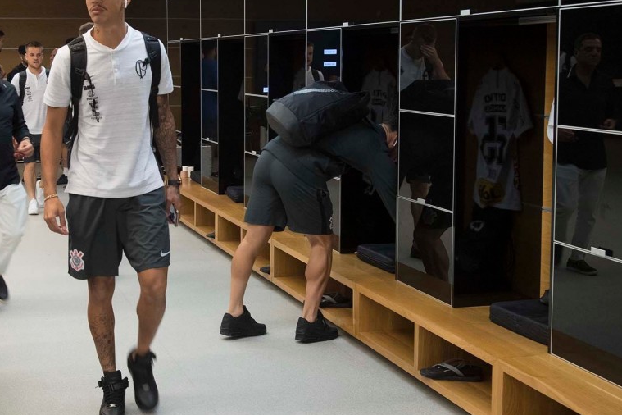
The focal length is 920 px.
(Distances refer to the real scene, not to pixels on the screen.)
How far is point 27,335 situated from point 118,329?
0.48m

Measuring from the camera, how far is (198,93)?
9468mm

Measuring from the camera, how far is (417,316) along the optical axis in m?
4.04

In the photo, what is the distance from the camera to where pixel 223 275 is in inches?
254

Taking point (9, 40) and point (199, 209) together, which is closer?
point (199, 209)

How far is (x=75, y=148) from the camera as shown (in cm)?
353

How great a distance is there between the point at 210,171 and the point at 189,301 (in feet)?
8.76

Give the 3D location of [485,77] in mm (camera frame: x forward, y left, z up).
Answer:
(4127, -786, 585)

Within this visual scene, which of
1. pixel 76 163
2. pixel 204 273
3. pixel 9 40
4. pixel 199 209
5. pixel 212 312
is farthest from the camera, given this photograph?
pixel 9 40

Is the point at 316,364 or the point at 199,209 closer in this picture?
the point at 316,364

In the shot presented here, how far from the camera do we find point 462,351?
4.12 meters

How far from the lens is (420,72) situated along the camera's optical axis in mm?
4334

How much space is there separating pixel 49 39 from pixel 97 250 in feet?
41.6

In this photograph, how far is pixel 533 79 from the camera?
420 centimetres

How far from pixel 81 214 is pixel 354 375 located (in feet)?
4.95

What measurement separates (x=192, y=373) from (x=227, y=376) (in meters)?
0.17

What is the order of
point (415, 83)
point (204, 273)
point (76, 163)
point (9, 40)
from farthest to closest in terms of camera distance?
point (9, 40)
point (204, 273)
point (415, 83)
point (76, 163)

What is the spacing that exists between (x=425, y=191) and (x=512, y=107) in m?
0.57

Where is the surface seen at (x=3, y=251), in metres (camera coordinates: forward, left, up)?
(5.55, 1.85, -0.26)

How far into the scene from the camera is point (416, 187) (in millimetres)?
4466

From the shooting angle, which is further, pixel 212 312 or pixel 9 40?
pixel 9 40

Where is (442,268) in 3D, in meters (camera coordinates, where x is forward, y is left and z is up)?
(4.27, -0.61, -0.28)

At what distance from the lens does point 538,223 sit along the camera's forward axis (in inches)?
168
